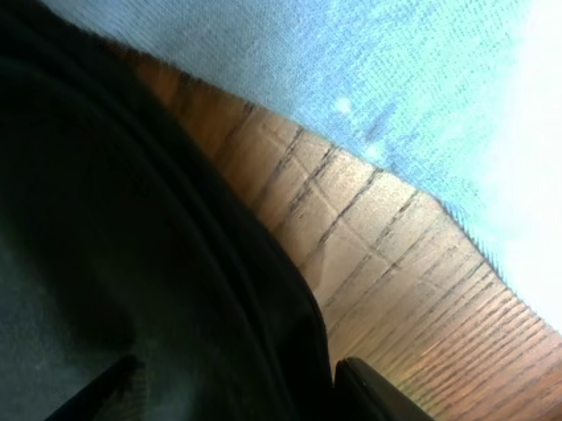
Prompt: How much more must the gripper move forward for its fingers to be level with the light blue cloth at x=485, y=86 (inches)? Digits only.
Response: 0.5

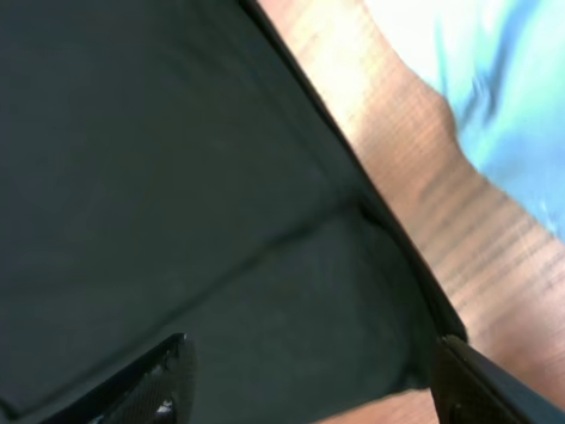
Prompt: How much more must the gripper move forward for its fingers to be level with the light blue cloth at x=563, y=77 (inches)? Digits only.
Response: 4.1

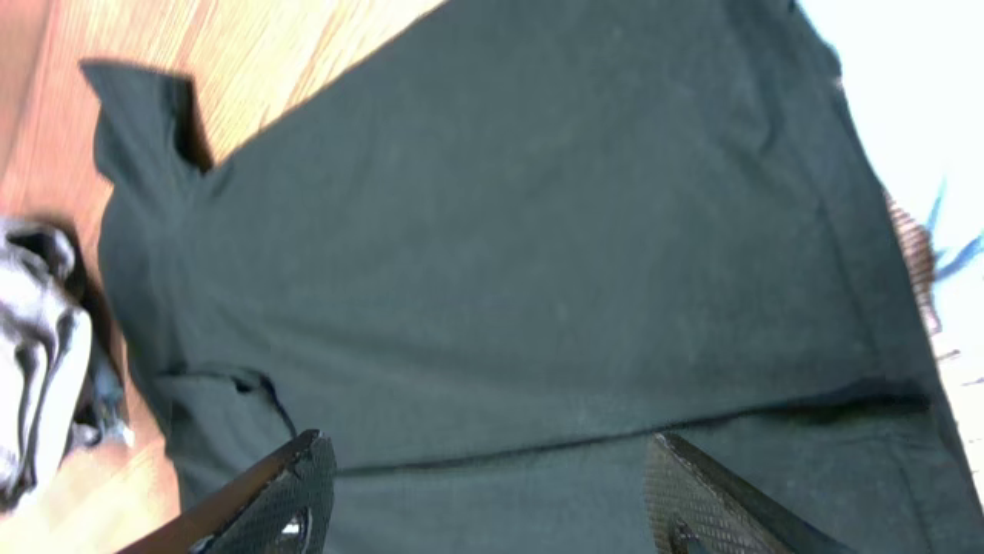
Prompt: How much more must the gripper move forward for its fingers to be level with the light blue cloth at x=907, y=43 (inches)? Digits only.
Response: 4.5

